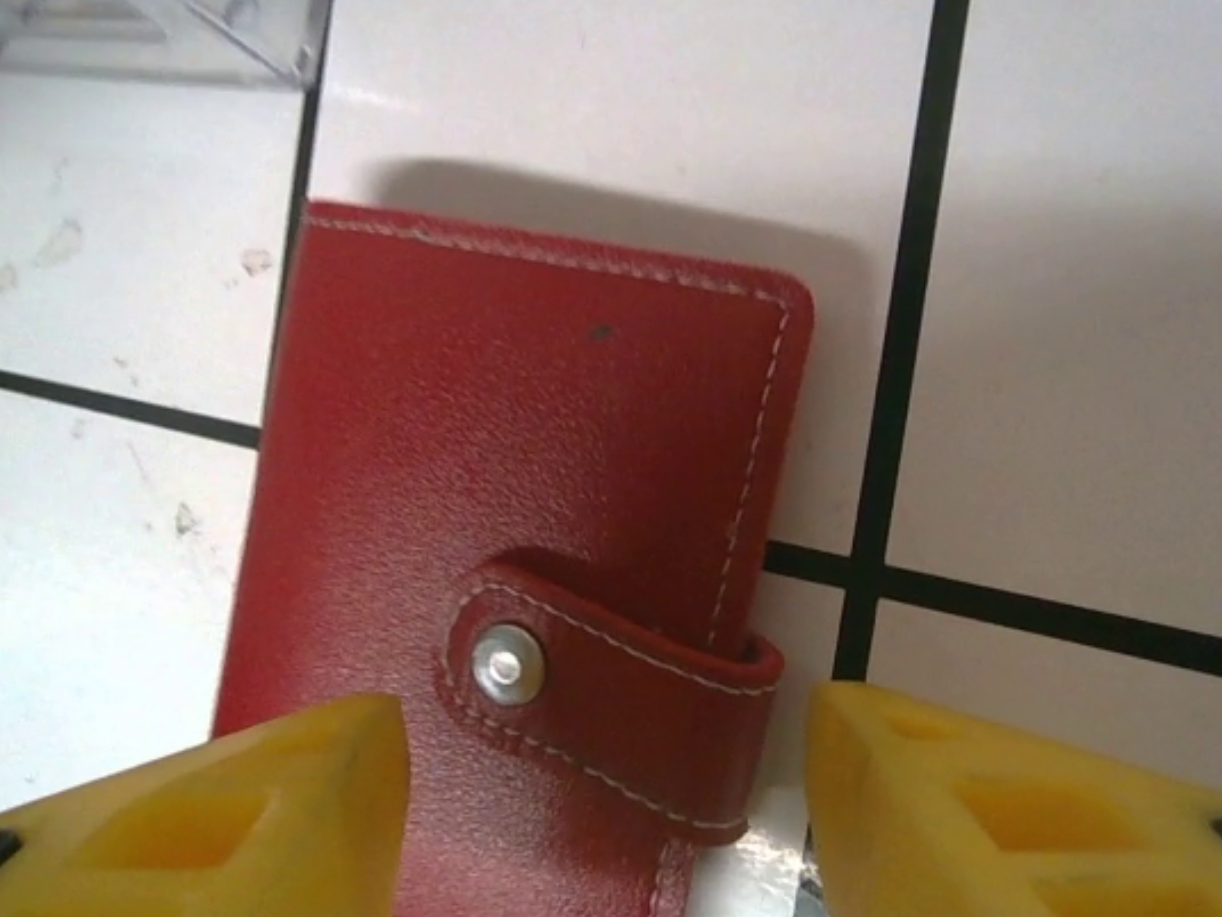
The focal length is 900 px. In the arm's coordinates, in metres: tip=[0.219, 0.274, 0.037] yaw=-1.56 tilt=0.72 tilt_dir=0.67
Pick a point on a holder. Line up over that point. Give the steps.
Holder: pixel (516, 532)
Going straight down, the gripper lands at: (637, 718)
Error right in the picture: about -0.016 m
Error up in the picture: about 0.021 m
Picture right, in the arm's axes = (cos(yaw), sin(yaw)) = (cos(-1.56), sin(-1.56)) = (0.011, -1.000)
Picture up, in the arm's axes = (-sin(yaw), cos(yaw)) = (1.000, 0.011)
Move = error right * picture right + error up * picture up = -0.016 * (0.011, -1.000) + 0.021 * (1.000, 0.011) = (0.021, 0.016) m
Target = tip + move = (0.219, 0.274) + (0.021, 0.016) = (0.240, 0.290) m
Distance to move = sqrt(0.021^2 + 0.016^2) = 0.026 m
Lined up before moving (within 0.02 m)? 0.026 >= 0.02, so no
